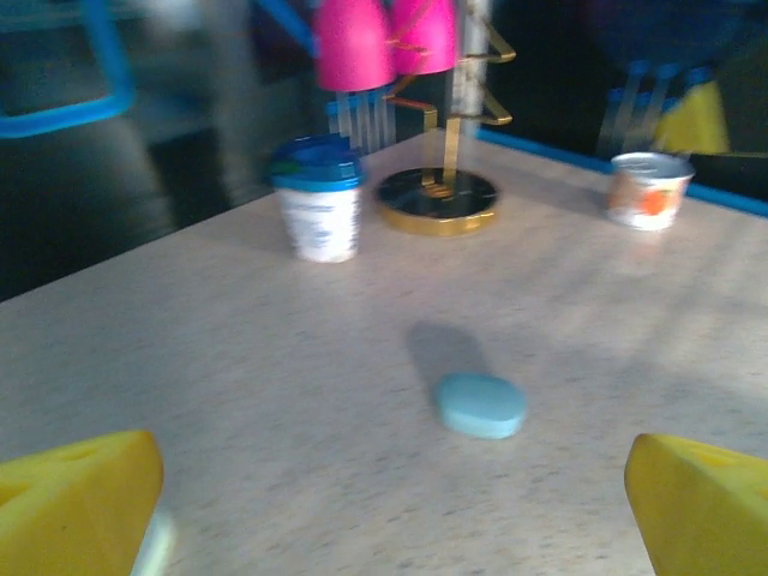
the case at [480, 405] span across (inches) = 1.6
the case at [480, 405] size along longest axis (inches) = 2.4
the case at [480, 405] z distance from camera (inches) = 12.2
